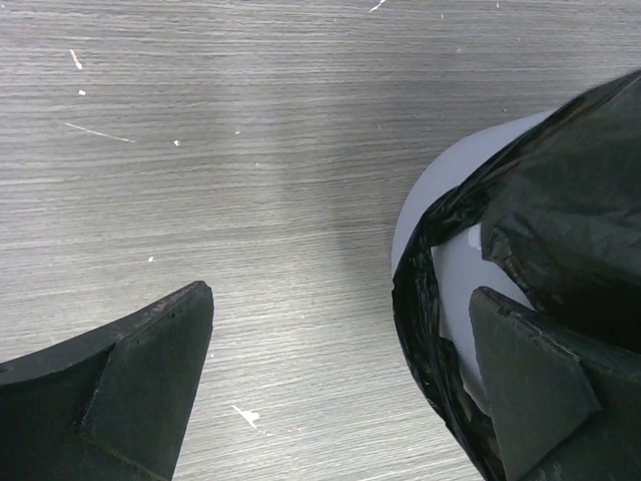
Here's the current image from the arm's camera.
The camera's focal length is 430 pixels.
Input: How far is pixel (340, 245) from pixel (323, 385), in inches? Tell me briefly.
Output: Around 4.0 inches.
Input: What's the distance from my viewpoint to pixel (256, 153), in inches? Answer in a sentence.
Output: The camera is 10.9 inches from pixel (256, 153).
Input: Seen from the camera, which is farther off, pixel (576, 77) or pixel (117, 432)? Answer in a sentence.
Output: Pixel (576, 77) is further.
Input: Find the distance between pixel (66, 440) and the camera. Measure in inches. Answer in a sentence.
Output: Pixel (66, 440) sits about 2.9 inches away.
